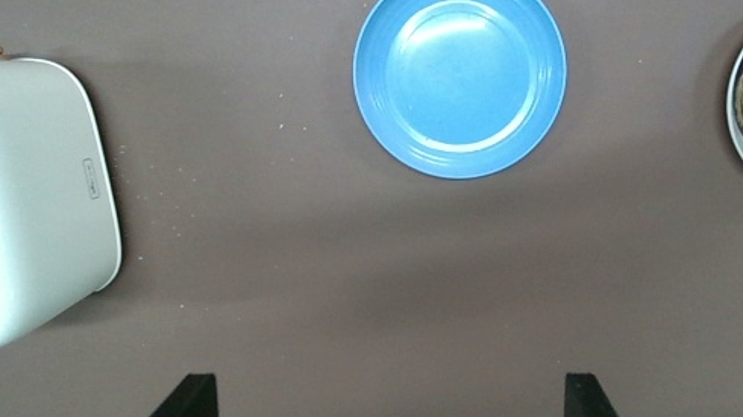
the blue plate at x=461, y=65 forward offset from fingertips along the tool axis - 41.1 centimeters
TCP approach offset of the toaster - 28.3 centimeters
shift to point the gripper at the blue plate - 3.9 centimeters right / 11.9 centimeters up
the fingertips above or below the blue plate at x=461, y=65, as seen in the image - below
